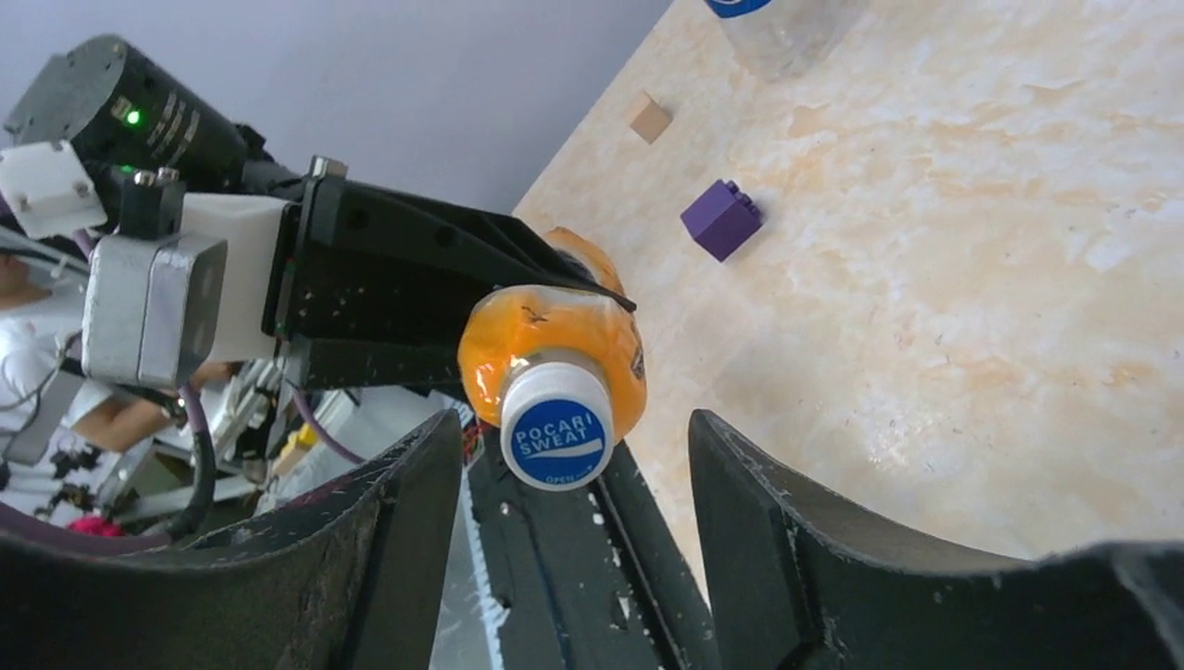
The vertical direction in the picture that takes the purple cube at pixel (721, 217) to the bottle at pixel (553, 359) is down.
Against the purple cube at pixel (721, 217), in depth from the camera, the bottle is closer.
